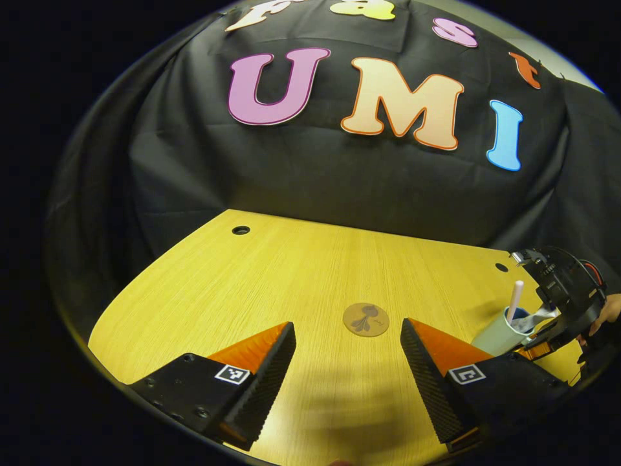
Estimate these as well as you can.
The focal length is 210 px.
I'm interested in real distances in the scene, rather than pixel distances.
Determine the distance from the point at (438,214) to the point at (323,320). About 21.1 inches
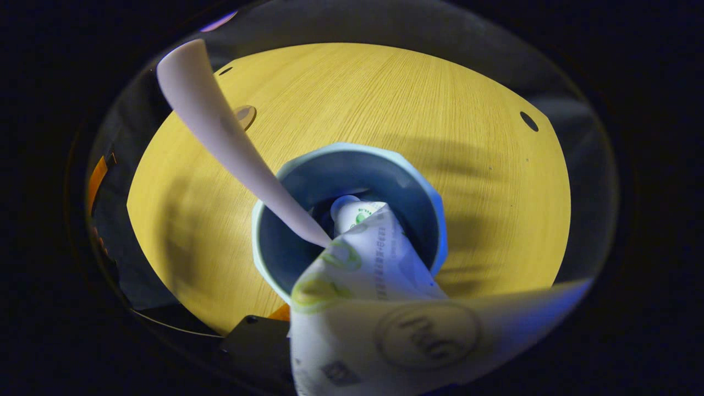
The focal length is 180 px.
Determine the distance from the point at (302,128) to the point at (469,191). About 8.4 inches
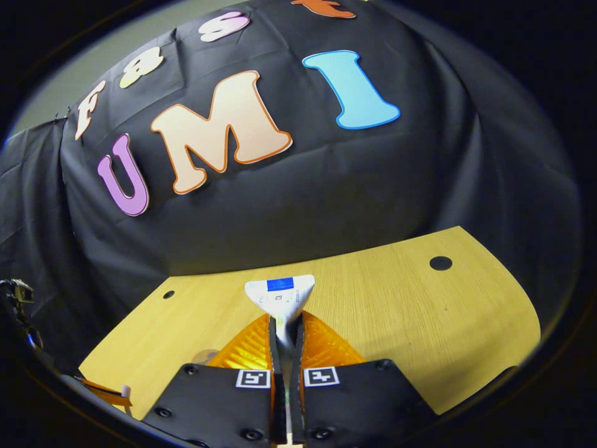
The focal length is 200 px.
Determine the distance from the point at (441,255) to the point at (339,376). About 17.7 inches
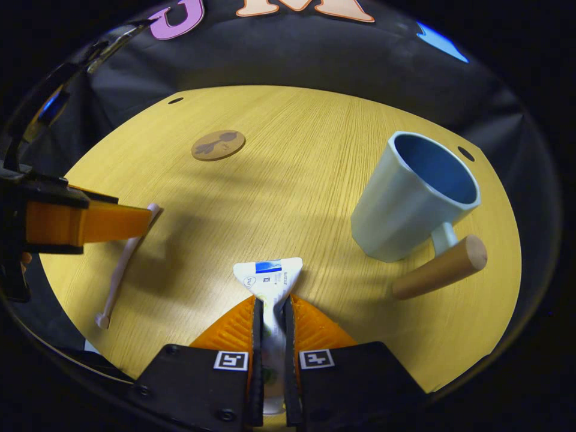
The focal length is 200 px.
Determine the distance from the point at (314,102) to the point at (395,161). About 14.5 inches
